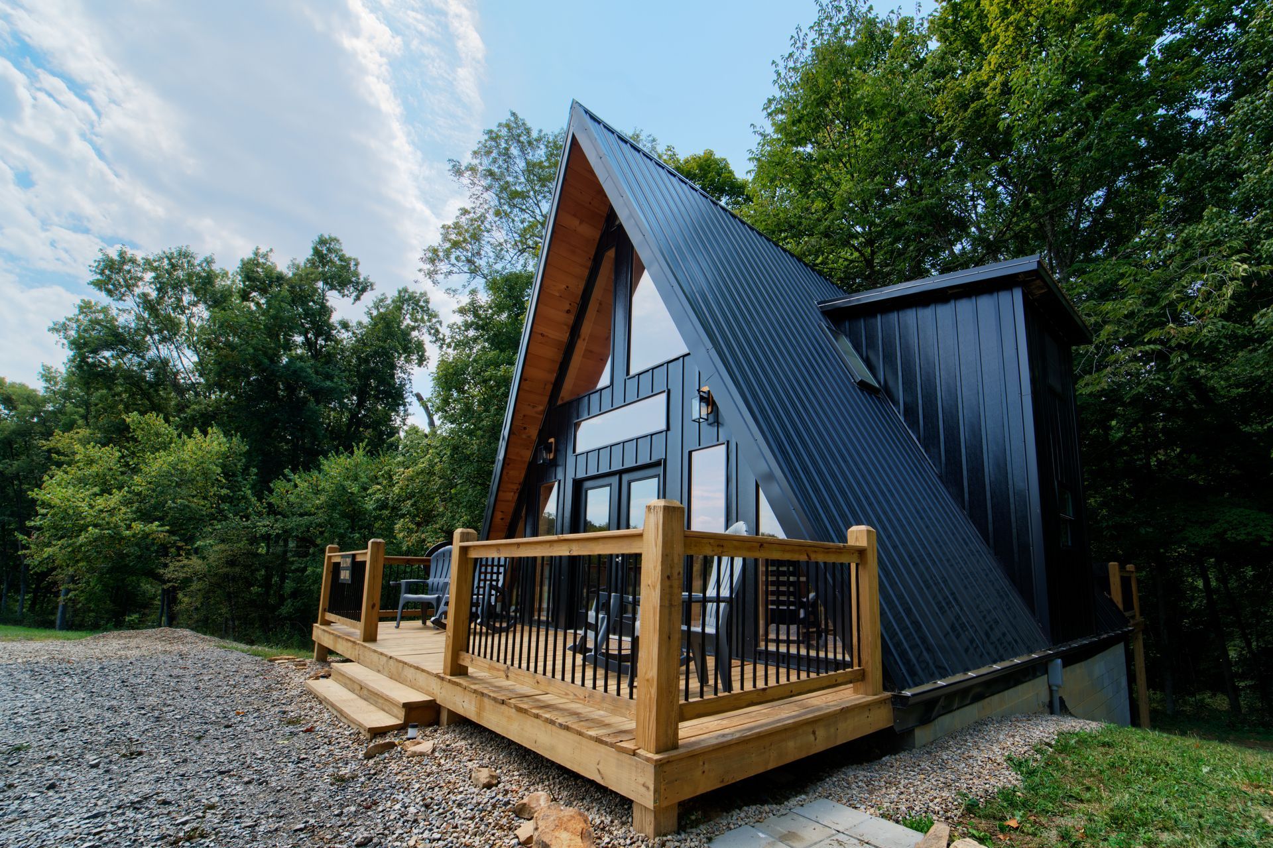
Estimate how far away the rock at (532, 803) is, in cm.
272.7
